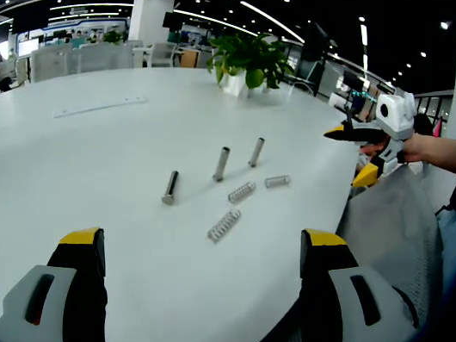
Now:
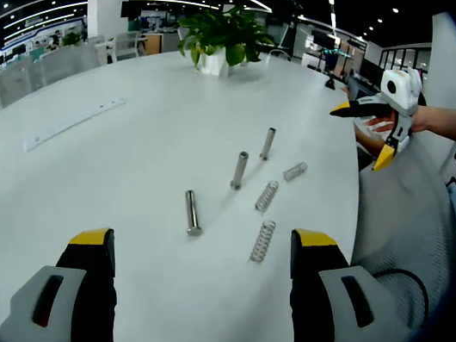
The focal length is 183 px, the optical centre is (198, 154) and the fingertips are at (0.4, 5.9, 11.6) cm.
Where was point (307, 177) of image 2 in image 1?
[289, 189]
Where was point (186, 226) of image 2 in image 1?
[162, 194]
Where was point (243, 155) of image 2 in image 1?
[225, 149]
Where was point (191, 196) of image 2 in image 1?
[175, 175]
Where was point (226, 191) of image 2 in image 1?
[208, 181]
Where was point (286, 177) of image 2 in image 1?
[267, 184]
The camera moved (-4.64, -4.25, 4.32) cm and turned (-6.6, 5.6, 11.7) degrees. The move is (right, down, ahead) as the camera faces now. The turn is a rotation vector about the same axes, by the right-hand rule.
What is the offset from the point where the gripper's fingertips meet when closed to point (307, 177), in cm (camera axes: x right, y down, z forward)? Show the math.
In image 1: (289, 189)
Lens distortion: too large to triangulate
Depth ≈ 27.0 cm
Right of the camera ≈ 18.6 cm
Down from the camera ≈ 3.9 cm
From the fingertips = (right, down, depth) − fingertips = (18.6, 3.9, 27.0) − (0.4, 5.9, 11.6) = (18.2, -2.0, 15.4) cm
Would the fingertips close on that exact spot? no
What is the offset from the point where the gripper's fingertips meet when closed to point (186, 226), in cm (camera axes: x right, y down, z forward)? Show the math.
In image 1: (162, 194)
Lens distortion: small
With the camera's turn undone = (162, 194) rotated by (6.6, -5.6, -11.7) degrees = (151, 181)
Shift in y = 181 − 226 = -45 px
Pixels from centre = 181 − 154 = 27 px
Depth = (focal length × move down − pixels from centre × move ahead) ÷ shift = (183 × (-4.25) − 27 × 4.32) ÷ (-45) = (-777.75 − 116.64) ÷ (-45) = -894.39 ÷ (-45) = 19.9 cm
Right of the camera ≈ -1.4 cm
Down from the camera ≈ 8.4 cm
From the fingertips = (right, down, depth) − fingertips = (-1.4, 8.4, 19.9) − (0.4, 5.9, 11.6) = (-1.8, 2.5, 8.3) cm
Would the fingertips close on that exact spot? no
